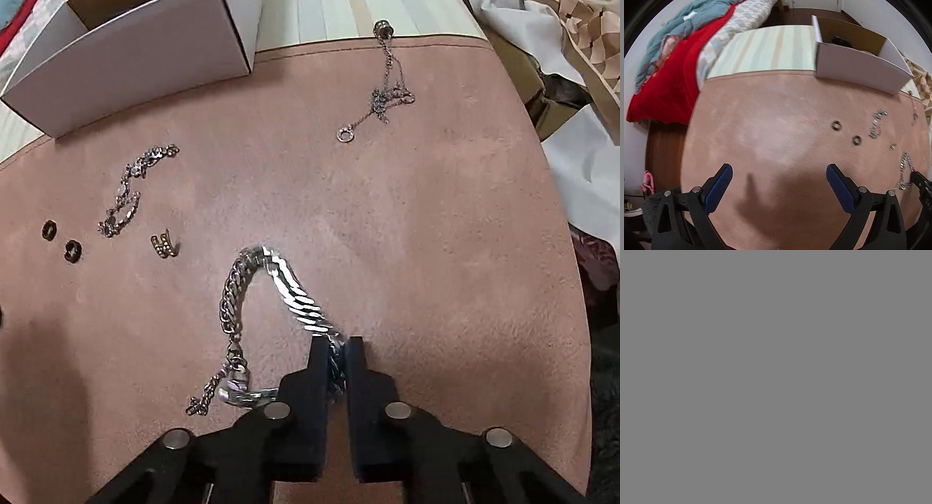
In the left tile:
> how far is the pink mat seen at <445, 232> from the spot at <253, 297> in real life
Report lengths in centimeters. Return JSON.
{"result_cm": 9.0}
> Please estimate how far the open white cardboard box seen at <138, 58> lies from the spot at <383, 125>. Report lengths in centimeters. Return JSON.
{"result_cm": 14.7}
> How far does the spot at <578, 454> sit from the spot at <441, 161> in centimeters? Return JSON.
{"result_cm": 17.1}
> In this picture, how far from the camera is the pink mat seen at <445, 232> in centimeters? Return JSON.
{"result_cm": 13.6}
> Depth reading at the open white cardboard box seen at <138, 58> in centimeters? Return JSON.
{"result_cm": 14.6}
